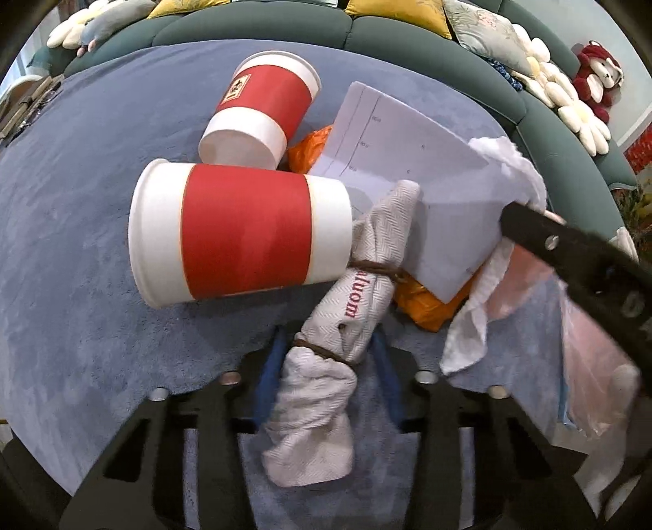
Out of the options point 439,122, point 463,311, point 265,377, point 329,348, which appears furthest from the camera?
point 439,122

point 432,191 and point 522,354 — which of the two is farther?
point 522,354

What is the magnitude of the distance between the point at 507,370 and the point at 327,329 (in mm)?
145

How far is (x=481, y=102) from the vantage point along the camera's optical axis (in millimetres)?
600

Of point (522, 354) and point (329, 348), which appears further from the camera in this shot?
point (522, 354)

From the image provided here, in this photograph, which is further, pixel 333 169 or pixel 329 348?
pixel 333 169

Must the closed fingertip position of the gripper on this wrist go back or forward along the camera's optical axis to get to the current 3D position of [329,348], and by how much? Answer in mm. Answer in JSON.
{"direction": "back", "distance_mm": 30}

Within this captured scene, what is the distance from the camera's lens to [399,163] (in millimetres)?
114

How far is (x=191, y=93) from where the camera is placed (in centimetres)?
18.9

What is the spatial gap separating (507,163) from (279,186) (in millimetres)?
102

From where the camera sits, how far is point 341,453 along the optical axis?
89 mm

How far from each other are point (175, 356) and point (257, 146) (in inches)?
4.78

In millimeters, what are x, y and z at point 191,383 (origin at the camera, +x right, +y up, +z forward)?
(-70, -62, 106)

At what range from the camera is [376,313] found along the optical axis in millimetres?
107

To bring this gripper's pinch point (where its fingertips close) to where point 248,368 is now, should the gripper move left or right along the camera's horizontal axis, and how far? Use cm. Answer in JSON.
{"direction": "left", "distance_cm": 2.9}

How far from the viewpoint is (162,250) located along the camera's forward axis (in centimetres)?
7.3

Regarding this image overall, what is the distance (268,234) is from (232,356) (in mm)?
70

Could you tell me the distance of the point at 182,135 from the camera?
16.5 centimetres

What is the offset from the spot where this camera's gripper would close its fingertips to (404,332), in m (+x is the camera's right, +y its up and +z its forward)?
(0.045, -0.004, 0.005)

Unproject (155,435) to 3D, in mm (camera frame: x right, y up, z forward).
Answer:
(-49, -49, 46)

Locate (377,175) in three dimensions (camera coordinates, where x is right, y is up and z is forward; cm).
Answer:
(2.6, 4.6, 12.3)

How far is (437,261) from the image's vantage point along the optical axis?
4.66 inches

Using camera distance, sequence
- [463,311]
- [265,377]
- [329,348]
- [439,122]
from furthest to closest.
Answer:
1. [439,122]
2. [463,311]
3. [329,348]
4. [265,377]

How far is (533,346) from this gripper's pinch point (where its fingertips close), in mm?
175

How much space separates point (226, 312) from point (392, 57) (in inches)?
32.24

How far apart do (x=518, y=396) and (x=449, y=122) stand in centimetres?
29.2

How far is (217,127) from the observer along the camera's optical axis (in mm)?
112
